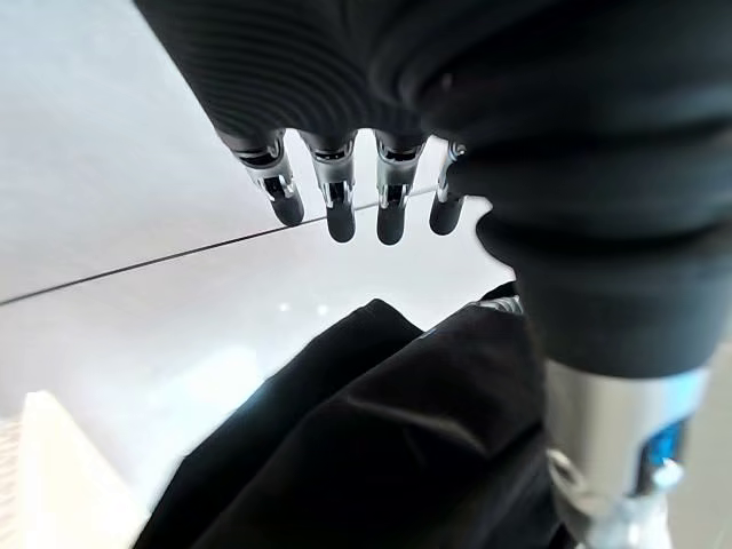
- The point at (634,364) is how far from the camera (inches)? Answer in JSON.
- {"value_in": 2.5}
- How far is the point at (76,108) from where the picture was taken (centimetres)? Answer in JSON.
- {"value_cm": 51.6}
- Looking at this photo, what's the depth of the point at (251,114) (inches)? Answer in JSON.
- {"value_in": 3.3}
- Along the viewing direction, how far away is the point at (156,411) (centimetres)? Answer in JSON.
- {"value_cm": 61.8}
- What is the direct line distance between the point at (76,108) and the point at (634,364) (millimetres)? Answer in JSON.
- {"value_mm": 714}
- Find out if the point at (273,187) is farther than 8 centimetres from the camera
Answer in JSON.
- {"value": true}
